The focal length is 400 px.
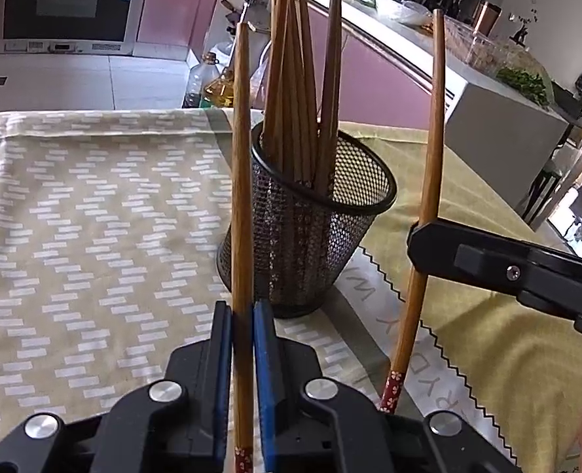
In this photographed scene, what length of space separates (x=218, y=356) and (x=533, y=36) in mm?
5490

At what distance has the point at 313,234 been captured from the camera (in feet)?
0.694

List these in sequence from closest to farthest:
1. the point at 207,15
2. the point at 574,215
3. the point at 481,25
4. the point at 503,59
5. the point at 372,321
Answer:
the point at 372,321
the point at 503,59
the point at 481,25
the point at 207,15
the point at 574,215

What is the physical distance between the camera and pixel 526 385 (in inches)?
11.12

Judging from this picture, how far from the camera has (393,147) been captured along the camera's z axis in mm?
507

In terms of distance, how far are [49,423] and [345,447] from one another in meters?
0.057

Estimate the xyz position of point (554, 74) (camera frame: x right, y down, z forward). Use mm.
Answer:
(3539, -2005, 4145)

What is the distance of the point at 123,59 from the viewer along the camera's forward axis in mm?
2086

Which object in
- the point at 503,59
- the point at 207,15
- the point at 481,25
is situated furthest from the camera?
the point at 207,15

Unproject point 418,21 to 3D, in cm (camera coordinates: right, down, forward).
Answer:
(40.2, -63.0, 104.3)

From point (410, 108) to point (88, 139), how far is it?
741mm

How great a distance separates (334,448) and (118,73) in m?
2.307

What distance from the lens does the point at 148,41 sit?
83.98 inches

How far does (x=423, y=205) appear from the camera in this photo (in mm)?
150

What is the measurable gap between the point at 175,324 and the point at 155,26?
2.384 m

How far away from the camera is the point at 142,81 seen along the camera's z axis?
195.1 cm

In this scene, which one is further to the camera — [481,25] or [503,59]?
[481,25]

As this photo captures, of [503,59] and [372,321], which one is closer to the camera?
[372,321]

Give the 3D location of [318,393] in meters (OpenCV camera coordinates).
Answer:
(0.007, 0.034, 0.082)

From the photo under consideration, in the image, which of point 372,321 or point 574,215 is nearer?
point 372,321

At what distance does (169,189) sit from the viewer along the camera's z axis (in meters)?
0.306

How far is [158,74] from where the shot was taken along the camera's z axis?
2.067 metres

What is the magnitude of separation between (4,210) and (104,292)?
0.097 metres
